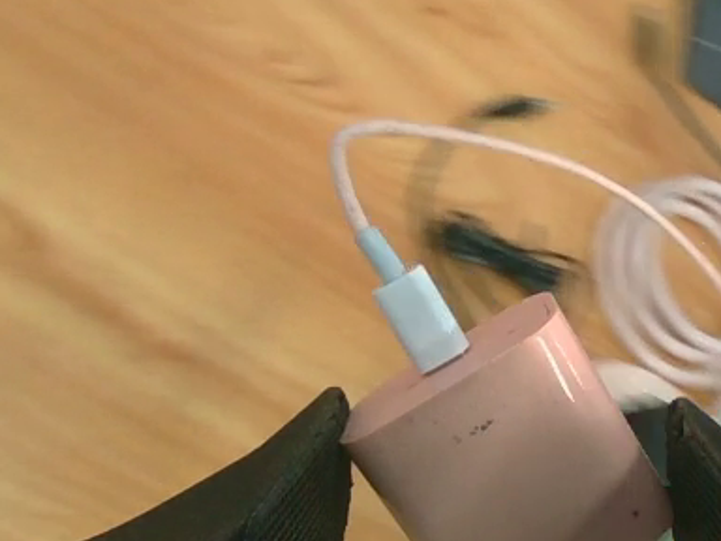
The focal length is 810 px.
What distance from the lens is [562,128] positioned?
1.209 feet

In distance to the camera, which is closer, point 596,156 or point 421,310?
point 421,310

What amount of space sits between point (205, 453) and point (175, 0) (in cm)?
16.6

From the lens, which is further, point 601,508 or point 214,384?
point 214,384

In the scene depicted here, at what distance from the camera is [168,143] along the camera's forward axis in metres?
0.303

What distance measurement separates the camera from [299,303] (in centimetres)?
30.0

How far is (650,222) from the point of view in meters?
0.363

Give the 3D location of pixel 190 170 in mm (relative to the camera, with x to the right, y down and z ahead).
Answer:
(-57, -35, 302)

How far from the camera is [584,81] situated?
1.255 feet

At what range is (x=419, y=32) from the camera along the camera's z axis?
1.168 feet

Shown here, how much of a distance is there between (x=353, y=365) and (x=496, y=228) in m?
0.088

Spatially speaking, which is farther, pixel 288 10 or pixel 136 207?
pixel 288 10

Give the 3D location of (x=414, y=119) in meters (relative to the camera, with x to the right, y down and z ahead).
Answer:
(0.023, -0.062, 0.342)

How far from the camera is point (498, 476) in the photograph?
0.396 feet

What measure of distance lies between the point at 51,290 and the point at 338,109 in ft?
0.408

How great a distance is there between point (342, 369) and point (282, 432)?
0.173m

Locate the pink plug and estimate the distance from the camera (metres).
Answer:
[509,483], 0.121 metres

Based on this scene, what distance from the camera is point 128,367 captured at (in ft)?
0.902
